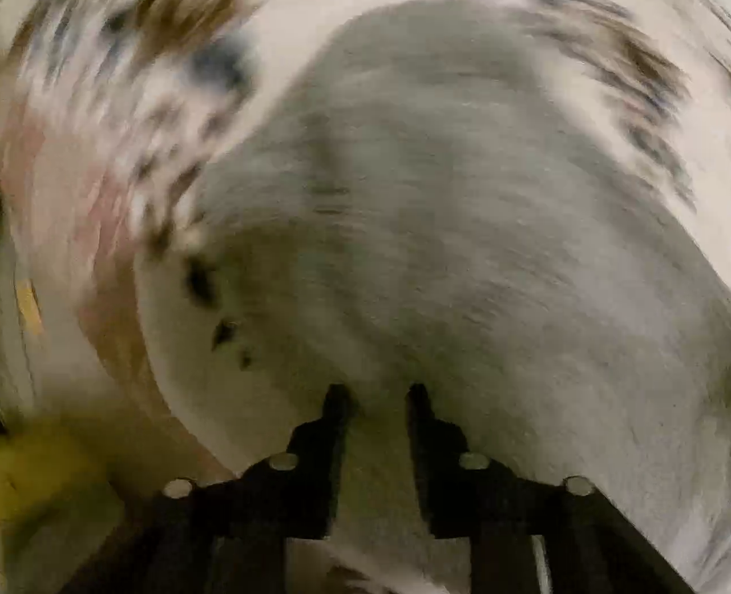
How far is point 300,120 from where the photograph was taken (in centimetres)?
16.9

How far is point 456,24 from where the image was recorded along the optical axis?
17.6 cm

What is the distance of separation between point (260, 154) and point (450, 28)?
0.490 ft

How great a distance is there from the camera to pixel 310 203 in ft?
0.520

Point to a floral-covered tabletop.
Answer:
(154, 29)

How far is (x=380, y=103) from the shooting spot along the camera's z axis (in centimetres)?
16.2

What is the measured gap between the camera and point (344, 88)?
6.65 inches

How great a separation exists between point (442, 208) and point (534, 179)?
2.10 inches

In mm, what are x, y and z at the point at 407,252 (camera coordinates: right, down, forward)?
(18, -19, 149)

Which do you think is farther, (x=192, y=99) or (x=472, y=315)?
(x=192, y=99)

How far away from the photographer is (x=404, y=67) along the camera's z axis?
167mm

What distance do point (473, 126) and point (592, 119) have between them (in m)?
0.091

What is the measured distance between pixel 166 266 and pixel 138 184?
2.59 inches

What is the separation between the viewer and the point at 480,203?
0.497ft

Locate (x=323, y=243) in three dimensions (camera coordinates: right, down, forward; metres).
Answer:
(-0.019, -0.024, 0.153)

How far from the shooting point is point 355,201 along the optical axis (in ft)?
0.512

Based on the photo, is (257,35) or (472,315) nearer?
(472,315)
